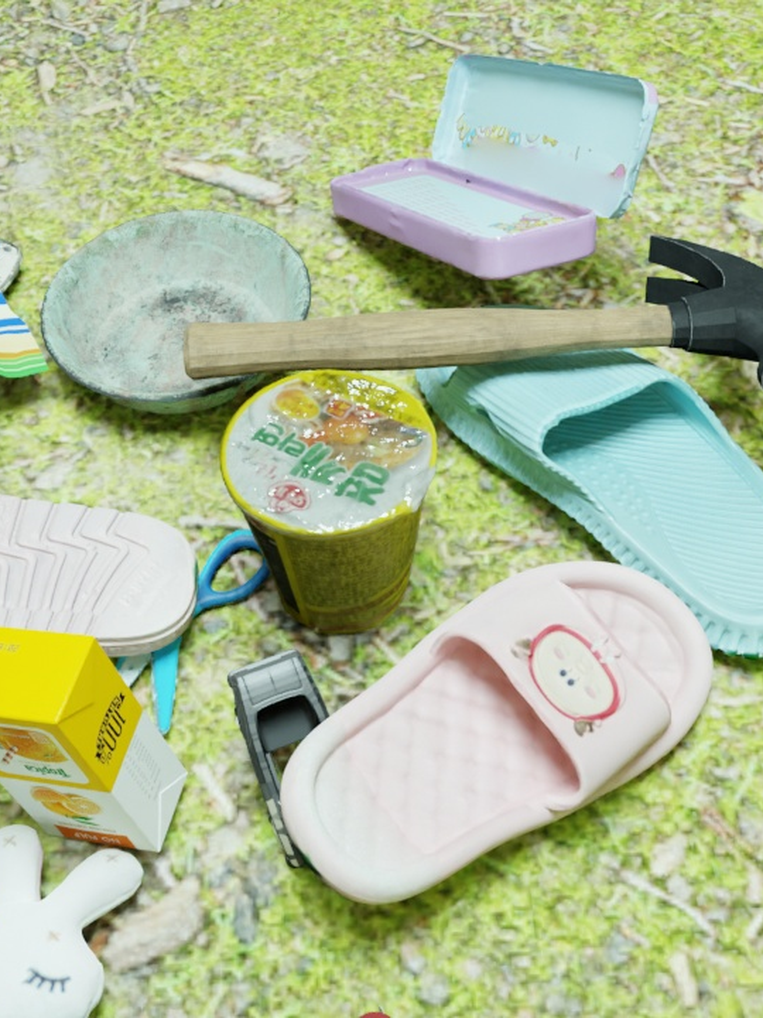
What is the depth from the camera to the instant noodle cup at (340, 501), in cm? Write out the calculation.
Edges: (326, 370), (328, 634)
Physical size parallel to the image plane: about 12.7 cm
Size in pixels = sqrt((328 - 326)^2 + (634 - 370)^2) = 264 px
Focal length: about 1300 px
Depth = focal length * physical size / size in pixels = 1300 * 12.7 / 264 = 62.5 cm
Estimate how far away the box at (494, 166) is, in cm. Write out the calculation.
Edges: (332, 180), (637, 178)
Physical size parallel to the image plane: about 17.6 cm
Size in pixels = sqrt((637 - 332)^2 + (180 - 178)^2) = 305 px
Depth = focal length * physical size / size in pixels = 1300 * 17.6 / 305 = 75.0 cm
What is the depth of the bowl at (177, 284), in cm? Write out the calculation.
Edges: (40, 311), (308, 311)
Physical size parallel to the image plane: about 15.8 cm
Size in pixels = 308 - 40 = 268 px
Depth = focal length * physical size / size in pixels = 1300 * 15.8 / 268 = 76.6 cm
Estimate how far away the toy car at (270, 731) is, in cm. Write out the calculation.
Edges: (244, 667), (308, 866)
Physical size parallel to the image plane: about 9.3 cm
Size in pixels = sqrt((308 - 244)^2 + (866 - 667)^2) = 209 px
Depth = focal length * physical size / size in pixels = 1300 * 9.3 / 209 = 57.8 cm
